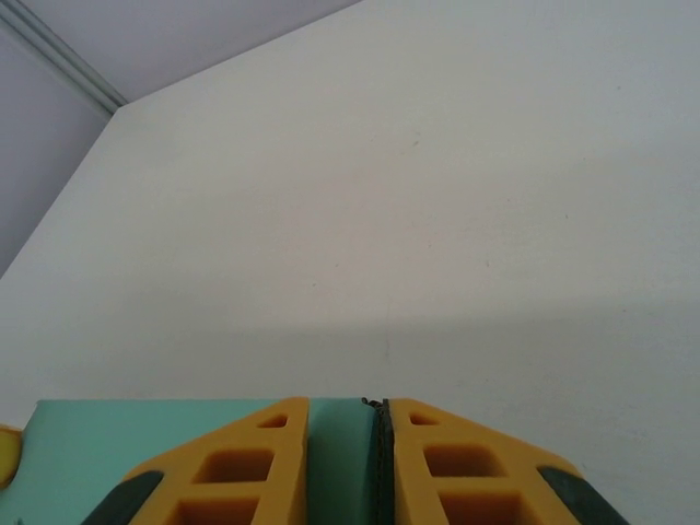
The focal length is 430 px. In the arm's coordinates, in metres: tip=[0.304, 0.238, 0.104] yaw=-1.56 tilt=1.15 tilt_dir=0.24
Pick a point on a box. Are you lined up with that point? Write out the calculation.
Box: at (66, 448)
Going straight down, the gripper lands at: (356, 424)
Error right in the picture ~ -0.098 m
Error up in the picture ~ 0.005 m (as if seen from straight overhead; perspective puts the point's pixel below the landing spot)
Picture right, in the arm's axes = (cos(yaw), sin(yaw)) = (cos(-1.56), sin(-1.56)) = (0.011, -1.000)
Picture up, in the arm's axes = (-sin(yaw), cos(yaw)) = (1.000, 0.011)
Move = error right * picture right + error up * picture up = -0.098 * (0.011, -1.000) + 0.005 * (1.000, 0.011) = (0.004, 0.098) m
New position = tip + move = (0.304, 0.238) + (0.004, 0.098) = (0.308, 0.336) m
Distance to move = sqrt(0.004**2 + 0.098**2) = 0.098 m
Lined up (within 0.02 m)? 0.098 >= 0.02, so no
